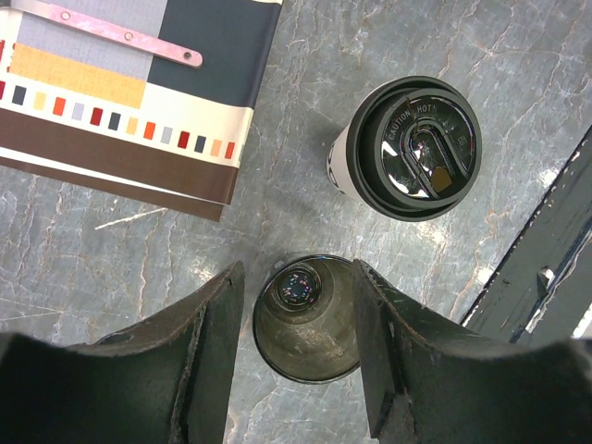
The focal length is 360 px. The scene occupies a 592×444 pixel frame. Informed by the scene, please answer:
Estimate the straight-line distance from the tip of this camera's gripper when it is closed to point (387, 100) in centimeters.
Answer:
12.2

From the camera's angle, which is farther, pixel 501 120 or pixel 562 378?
pixel 501 120

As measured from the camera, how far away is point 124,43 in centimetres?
28.5

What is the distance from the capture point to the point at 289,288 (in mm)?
324

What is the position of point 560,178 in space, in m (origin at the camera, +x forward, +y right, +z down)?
(0.375, 0.271, -0.047)

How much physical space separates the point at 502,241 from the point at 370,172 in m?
0.231

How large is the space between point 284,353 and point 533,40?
382 millimetres

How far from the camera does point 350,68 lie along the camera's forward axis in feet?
1.077

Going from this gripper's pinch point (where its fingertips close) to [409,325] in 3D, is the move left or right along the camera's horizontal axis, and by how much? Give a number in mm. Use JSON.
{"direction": "right", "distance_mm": 27}

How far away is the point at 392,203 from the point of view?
8.84 inches

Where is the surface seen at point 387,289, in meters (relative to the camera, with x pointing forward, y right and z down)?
(0.111, 0.026, 0.020)

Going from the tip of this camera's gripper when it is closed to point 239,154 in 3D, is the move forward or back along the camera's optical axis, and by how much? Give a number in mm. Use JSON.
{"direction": "forward", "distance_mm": 151}

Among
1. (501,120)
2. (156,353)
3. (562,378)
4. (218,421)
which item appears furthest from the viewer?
(501,120)

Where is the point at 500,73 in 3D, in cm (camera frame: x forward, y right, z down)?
(35.5, 19.8, -14.8)

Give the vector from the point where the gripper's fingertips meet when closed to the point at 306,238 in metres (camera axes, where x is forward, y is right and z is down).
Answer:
(0.182, 0.007, -0.005)

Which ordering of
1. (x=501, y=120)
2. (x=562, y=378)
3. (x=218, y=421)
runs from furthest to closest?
(x=501, y=120)
(x=218, y=421)
(x=562, y=378)

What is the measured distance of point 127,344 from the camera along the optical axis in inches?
2.66

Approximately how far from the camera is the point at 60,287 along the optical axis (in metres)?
0.298

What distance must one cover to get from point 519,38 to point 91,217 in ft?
1.423

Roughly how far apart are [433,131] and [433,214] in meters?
0.052

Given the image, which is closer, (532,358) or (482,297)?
(532,358)

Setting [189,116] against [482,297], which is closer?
[189,116]

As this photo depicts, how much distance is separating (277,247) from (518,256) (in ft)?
0.821

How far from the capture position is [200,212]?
0.313 m

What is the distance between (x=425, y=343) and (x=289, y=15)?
323 millimetres

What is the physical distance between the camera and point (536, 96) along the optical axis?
363 millimetres

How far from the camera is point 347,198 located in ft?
1.103
